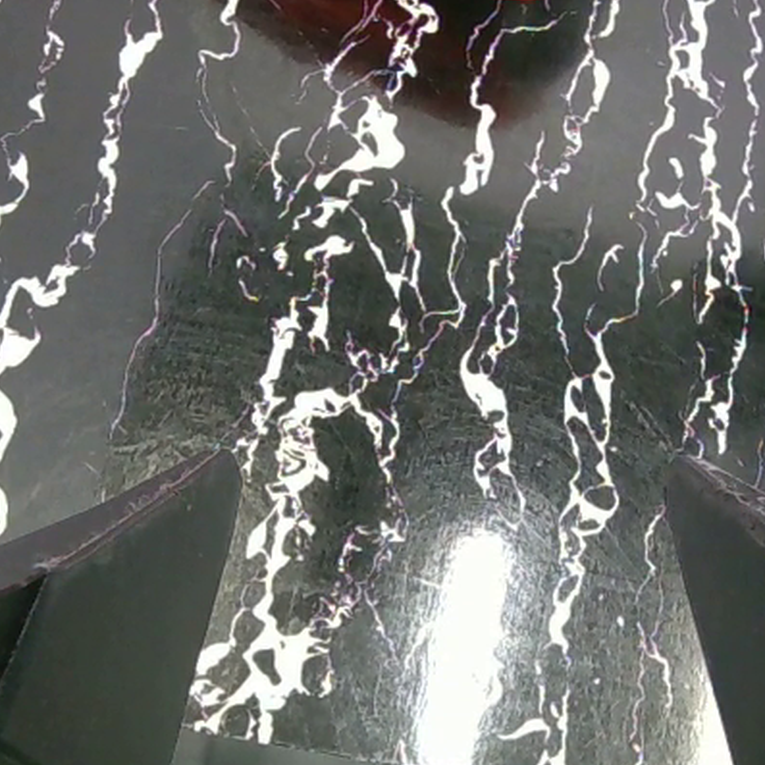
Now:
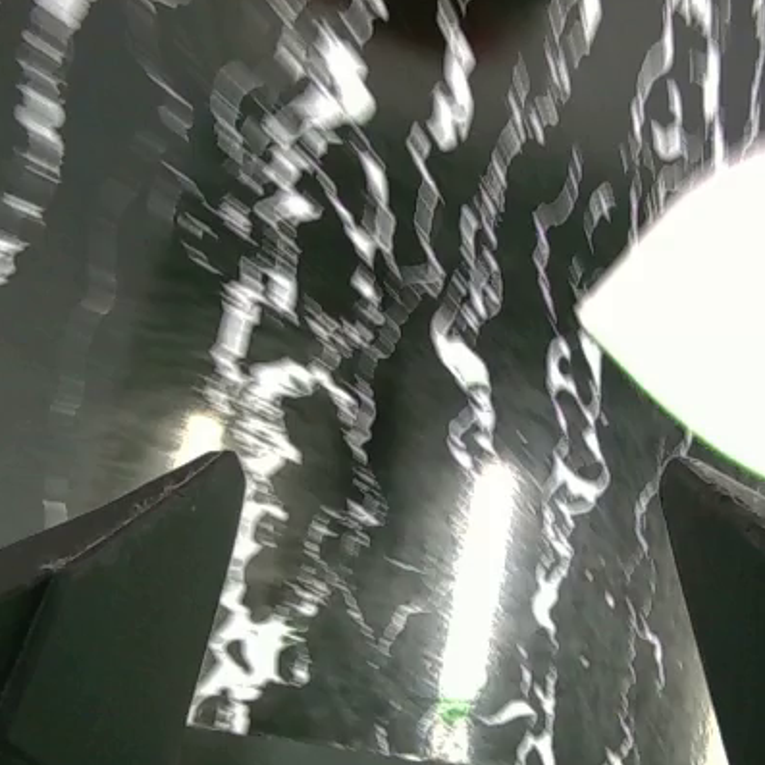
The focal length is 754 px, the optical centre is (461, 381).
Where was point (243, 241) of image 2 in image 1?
[279, 272]
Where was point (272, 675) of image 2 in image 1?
[298, 685]
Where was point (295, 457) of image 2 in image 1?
[323, 474]
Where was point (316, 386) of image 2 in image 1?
[345, 408]
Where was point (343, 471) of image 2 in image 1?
[369, 489]
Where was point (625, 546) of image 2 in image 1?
[634, 568]
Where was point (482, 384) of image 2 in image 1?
[500, 411]
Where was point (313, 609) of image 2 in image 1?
[337, 621]
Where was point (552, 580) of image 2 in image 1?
[565, 599]
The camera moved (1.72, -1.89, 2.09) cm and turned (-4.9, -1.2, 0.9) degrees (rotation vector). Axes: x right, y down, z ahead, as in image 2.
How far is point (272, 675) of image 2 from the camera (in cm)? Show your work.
In image 1: (298, 685)
Lens distortion: small
With the camera's turn undone = (298, 685) rotated by (4.9, 1.2, -0.9) degrees = (323, 614)
Shift in y = 614 − 675 = -61 px
Pixels from centre = 614 − 381 = 233 px
Depth = (focal length × move down − pixels from centre × move ahead) / shift = (754 × (-1.89) − 233 × 2.09) / (-61) = (-1425.06 − 486.97) / (-61) = -1912.03 / (-61) = 31.3 cm
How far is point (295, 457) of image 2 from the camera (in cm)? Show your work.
In image 1: (323, 474)
Lens distortion: small
With the camera's turn undone = (323, 474) rotated by (4.9, 1.2, -0.9) degrees = (341, 411)
Shift in x = 341 − 295 = 46 px
Pixels from centre = 341 − 461 = -120 px
Depth = (focal length × move right − pixels from centre × move ahead) / shift = (754 × 1.72 − (-120) × 2.09) / 46 = (1296.88 − (-250.8)) / 46 = 1547.68 / 46 = 33.6 cm
